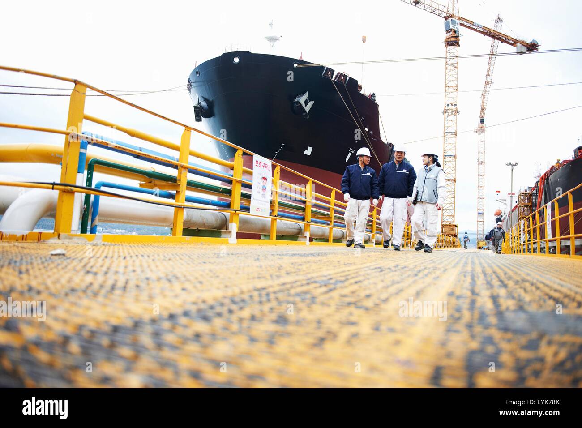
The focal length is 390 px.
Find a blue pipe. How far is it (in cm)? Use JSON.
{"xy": [156, 154], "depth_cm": 484.6}
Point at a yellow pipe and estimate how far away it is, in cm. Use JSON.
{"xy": [160, 141], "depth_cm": 498.4}
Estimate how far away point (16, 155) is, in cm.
474.0
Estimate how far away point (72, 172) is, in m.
3.959
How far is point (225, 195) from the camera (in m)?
6.297
